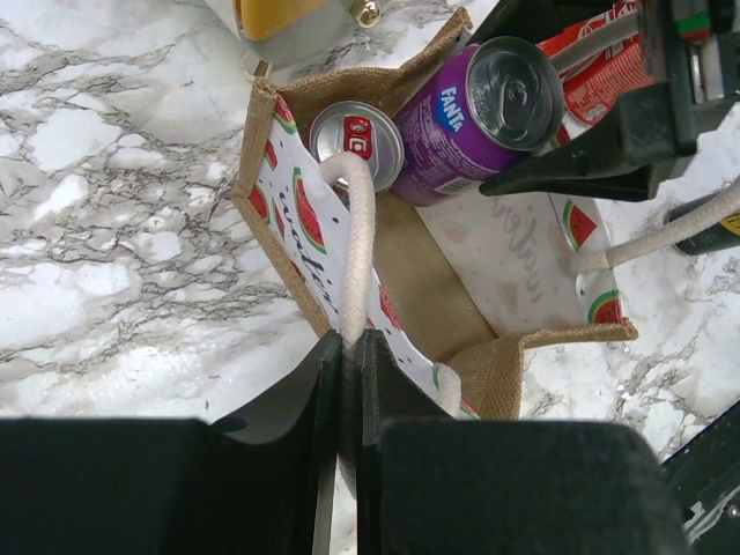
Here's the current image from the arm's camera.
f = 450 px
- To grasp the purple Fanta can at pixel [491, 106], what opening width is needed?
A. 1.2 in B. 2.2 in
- B
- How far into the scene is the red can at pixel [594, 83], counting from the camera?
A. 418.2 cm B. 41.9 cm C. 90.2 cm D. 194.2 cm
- B
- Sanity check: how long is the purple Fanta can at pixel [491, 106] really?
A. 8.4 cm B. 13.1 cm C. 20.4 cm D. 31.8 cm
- A
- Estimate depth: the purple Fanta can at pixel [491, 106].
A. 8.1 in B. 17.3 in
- A
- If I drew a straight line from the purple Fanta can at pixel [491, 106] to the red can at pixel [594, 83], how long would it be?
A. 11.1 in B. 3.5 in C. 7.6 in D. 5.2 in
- A
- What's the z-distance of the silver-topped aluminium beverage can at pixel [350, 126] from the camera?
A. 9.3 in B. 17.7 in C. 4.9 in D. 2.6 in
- A
